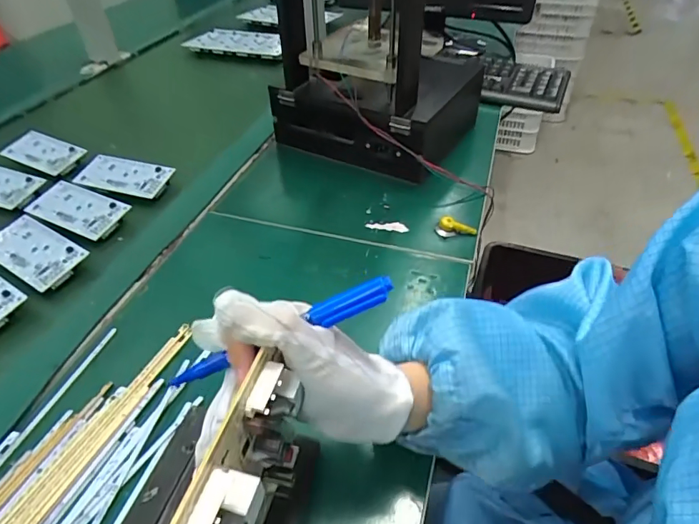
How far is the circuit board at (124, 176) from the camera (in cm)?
53.5
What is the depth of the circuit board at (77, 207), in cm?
49.4
